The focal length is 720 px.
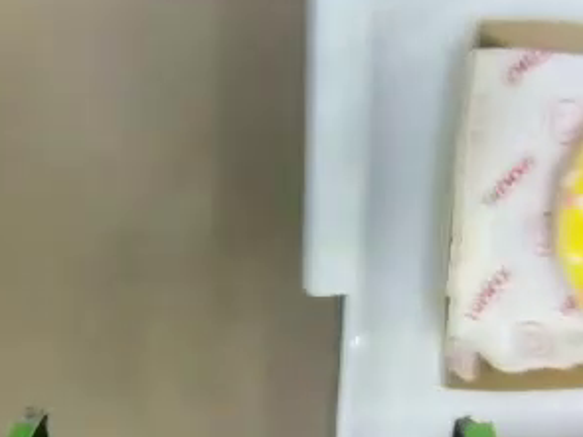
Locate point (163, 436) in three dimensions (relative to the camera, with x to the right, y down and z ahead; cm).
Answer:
(-5.4, 9.3, 29.4)

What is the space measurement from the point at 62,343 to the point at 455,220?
16.2cm

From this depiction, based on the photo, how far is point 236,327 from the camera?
0.923 feet

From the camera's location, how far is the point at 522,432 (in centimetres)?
29.5

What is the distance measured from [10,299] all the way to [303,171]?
12.8cm

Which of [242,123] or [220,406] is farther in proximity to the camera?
[220,406]

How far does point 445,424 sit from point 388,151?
119 millimetres

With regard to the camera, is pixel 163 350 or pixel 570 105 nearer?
pixel 570 105

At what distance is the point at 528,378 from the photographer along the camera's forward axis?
25.8cm

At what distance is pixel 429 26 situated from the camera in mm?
245

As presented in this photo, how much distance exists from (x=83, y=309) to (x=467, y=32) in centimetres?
18.1

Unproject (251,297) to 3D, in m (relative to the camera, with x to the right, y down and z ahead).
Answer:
(-0.015, 0.031, 0.278)

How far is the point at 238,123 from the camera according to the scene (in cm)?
25.9

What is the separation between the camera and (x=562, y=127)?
0.258m

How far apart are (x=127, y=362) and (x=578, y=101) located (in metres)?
0.206

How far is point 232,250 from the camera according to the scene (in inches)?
10.73

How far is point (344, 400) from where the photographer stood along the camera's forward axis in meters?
0.270

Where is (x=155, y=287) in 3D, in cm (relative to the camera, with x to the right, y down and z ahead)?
(-5.3, 2.7, 27.5)

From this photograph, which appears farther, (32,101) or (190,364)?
(190,364)

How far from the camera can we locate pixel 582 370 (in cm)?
26.3

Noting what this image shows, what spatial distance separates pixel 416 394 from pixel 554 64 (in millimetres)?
141
